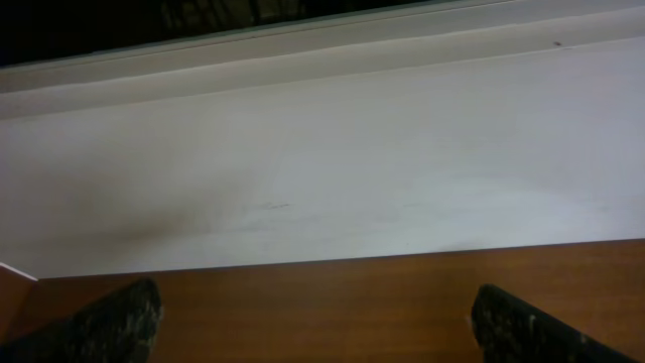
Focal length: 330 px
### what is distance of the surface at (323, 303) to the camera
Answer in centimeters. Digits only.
52.7

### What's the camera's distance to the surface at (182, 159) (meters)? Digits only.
0.376

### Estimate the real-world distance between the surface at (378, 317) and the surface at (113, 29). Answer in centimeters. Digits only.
50.0

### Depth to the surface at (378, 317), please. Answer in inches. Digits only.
19.7

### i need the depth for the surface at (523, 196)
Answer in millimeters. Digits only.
435

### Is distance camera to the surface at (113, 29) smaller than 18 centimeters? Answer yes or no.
no

